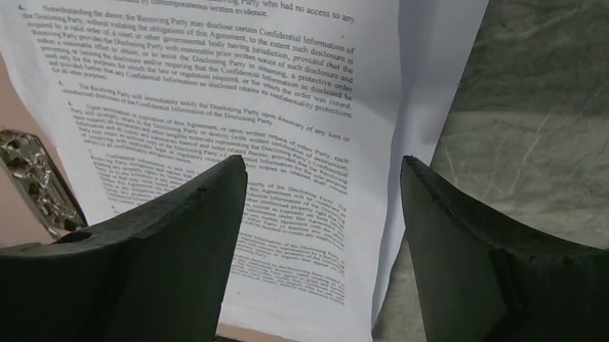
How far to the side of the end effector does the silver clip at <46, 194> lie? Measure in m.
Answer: Left 0.20 m
